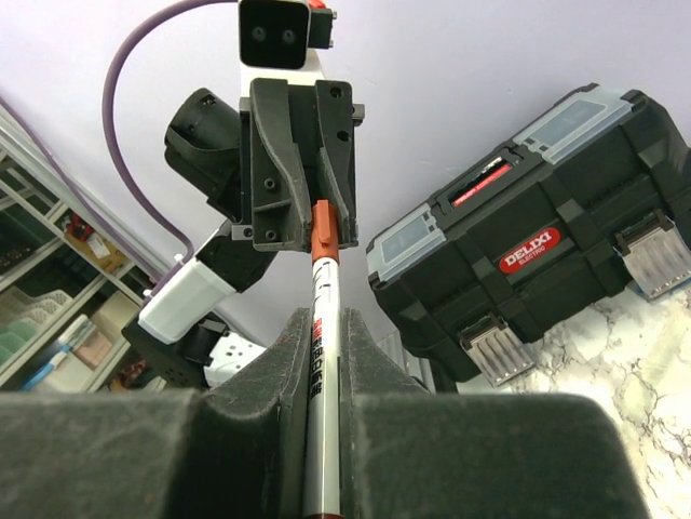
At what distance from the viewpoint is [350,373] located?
0.088 m

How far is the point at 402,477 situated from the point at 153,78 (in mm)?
748

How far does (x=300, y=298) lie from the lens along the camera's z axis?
0.815m

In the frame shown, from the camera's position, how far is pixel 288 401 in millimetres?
71

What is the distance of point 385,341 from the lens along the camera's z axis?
33.17 inches

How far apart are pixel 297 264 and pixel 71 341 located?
206.4 cm

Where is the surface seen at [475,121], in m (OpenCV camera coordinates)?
(0.195, -0.215, 0.647)

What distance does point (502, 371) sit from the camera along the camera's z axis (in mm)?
568

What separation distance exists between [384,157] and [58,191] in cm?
55.9

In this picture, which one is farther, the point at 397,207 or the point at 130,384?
the point at 130,384

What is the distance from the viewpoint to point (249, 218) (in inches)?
10.44

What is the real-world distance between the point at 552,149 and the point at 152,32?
58.3 cm

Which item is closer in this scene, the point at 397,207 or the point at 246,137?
the point at 246,137

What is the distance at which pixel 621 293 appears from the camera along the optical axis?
55.4 cm

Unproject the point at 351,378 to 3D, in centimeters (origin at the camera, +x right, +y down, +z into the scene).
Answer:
(0.1, 2.3, 8.5)

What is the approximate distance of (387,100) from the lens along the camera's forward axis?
0.636m

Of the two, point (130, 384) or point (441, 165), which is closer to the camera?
point (441, 165)
